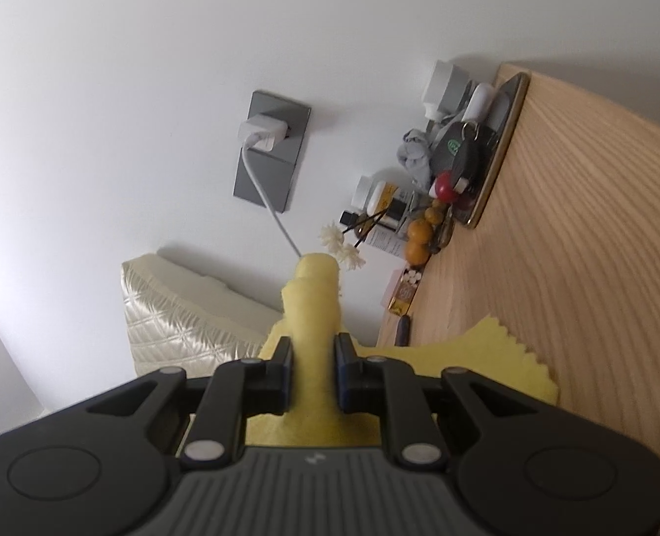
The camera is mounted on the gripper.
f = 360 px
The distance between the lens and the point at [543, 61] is 32.6 centimeters.
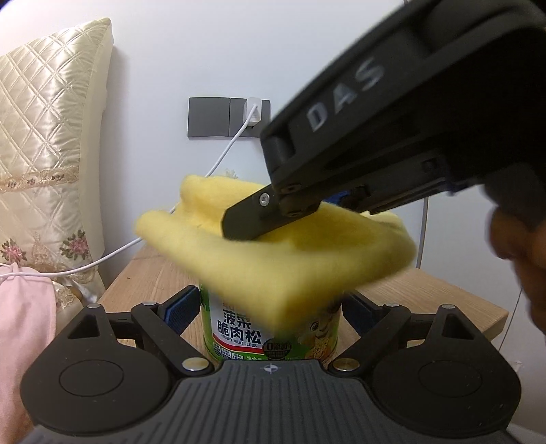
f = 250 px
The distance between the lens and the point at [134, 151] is 45.0 centimeters.
